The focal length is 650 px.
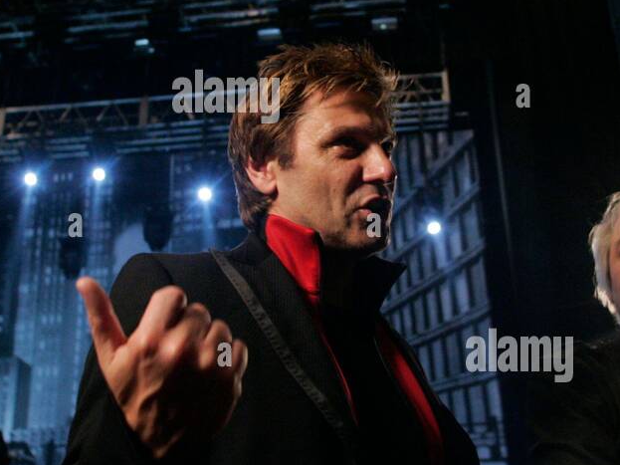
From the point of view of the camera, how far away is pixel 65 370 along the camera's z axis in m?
12.4

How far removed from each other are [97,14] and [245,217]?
8018 millimetres

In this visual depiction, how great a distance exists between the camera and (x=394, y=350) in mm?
1855

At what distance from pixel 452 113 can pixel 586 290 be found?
12.8 ft

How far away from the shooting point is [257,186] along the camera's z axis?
6.17 ft

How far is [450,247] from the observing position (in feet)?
42.0

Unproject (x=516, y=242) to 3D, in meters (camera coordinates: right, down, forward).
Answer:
(2.61, 0.08, 8.91)

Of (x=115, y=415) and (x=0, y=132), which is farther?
(x=0, y=132)

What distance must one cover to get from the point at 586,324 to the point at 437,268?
5.89m

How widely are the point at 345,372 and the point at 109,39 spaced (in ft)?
28.7

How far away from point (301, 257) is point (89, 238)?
12.1 meters

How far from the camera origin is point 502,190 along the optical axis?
9.44 meters

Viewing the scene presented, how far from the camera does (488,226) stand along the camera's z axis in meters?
10.4

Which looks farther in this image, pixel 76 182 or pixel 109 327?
pixel 76 182

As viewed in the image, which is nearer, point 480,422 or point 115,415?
point 115,415

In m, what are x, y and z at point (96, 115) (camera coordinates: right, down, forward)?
(-3.79, -2.06, 11.08)

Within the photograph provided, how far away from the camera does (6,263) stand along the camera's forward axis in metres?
12.9

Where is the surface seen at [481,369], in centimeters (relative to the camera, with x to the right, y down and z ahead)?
(270, 215, 1144)

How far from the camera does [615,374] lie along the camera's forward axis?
2.14 meters

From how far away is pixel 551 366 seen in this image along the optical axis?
2.14 m

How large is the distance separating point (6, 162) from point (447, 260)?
325 inches
